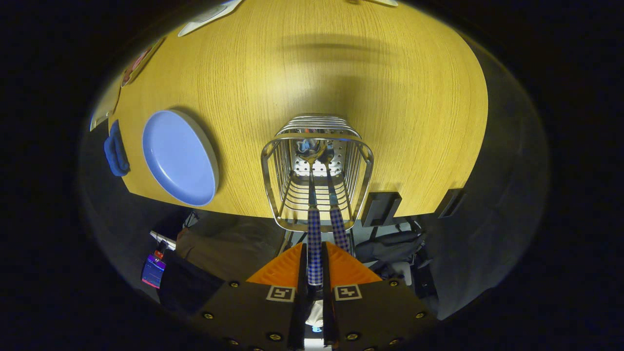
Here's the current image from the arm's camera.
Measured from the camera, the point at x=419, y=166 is 0.218 meters away.
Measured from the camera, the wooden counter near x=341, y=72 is 0.144 meters away.
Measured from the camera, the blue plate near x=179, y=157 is 0.217 meters away.
